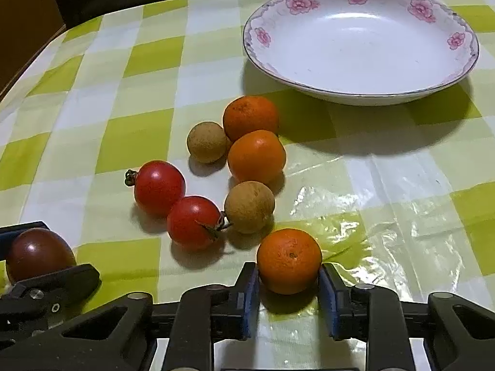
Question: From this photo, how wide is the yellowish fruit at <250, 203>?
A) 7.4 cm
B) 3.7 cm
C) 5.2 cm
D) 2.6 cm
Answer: D

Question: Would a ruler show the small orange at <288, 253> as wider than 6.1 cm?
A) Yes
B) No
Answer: B

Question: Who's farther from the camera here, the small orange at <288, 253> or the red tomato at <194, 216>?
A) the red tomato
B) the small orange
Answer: A

